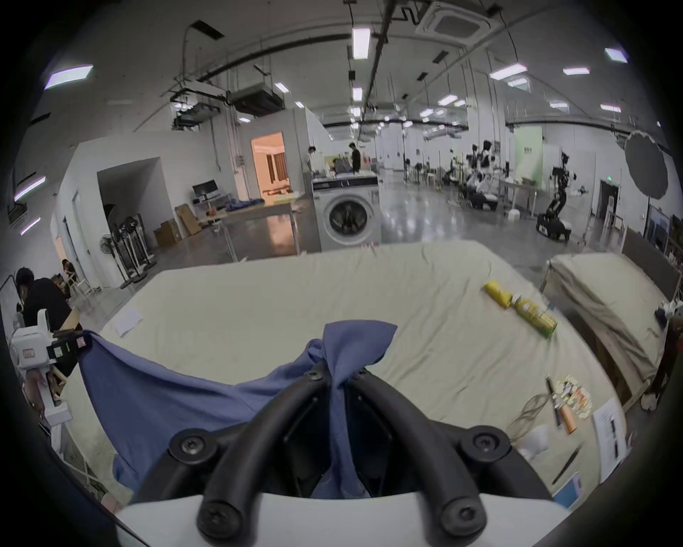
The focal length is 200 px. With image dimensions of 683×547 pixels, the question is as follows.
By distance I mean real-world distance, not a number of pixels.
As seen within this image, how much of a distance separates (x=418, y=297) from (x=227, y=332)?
0.603m

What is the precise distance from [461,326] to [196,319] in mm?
858

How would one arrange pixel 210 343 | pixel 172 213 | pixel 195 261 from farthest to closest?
pixel 172 213 > pixel 195 261 > pixel 210 343

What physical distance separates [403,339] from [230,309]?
1.878 feet

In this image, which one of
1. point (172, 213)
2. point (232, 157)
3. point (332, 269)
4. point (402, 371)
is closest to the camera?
point (402, 371)

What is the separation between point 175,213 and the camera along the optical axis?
393.4cm

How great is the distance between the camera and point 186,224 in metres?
4.190

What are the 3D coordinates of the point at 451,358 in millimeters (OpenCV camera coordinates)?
(252, 195, 397)

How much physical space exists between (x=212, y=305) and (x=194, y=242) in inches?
171.06

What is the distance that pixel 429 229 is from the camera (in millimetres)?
2892

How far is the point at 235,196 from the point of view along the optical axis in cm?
560.7

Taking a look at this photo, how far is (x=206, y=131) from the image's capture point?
440.1cm

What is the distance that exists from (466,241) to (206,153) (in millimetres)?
7135

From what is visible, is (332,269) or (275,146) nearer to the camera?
(332,269)

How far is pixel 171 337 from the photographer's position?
0.518 meters

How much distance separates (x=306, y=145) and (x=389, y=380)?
6.802 meters

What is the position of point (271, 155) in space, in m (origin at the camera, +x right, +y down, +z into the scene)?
(-2.492, -4.189, 6.076)

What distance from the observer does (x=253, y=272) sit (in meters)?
0.866

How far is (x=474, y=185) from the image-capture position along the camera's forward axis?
3830 mm

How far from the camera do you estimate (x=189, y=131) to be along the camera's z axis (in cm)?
376.7

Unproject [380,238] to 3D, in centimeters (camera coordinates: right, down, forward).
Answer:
(36.4, -33.5, 188.6)

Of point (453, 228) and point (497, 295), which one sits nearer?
point (497, 295)
